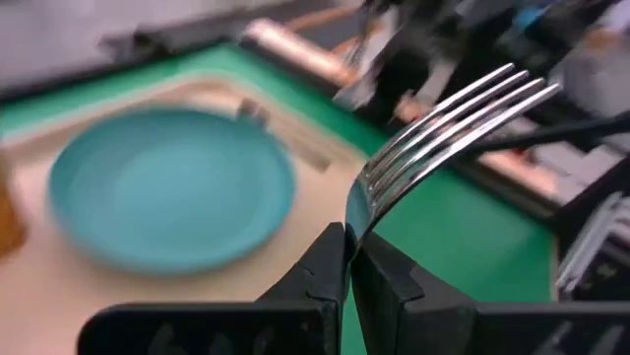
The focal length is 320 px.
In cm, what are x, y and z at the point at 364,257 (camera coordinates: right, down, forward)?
(1.2, 2.0, 8.3)

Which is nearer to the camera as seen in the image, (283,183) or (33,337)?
(33,337)

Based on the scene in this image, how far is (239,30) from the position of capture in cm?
70.8

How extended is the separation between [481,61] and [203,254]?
33.7cm

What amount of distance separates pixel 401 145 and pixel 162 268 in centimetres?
26.3

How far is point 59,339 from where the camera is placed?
260mm

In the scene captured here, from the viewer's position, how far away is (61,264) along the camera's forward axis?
11.75 inches

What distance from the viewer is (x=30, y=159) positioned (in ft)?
1.211

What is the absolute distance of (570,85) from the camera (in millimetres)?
767

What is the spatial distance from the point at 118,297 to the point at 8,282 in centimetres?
9.0

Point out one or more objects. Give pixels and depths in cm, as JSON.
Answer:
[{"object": "tines", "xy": [433, 136], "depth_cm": 9.1}]

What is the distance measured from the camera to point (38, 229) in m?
0.315

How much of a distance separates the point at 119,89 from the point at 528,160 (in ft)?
2.525

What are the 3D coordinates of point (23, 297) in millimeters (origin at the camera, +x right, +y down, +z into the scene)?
(-255, 101, 273)

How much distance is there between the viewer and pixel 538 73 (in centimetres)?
29.5

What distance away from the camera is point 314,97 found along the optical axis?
0.627m

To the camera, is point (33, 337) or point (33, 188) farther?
point (33, 188)

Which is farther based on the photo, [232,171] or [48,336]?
[232,171]
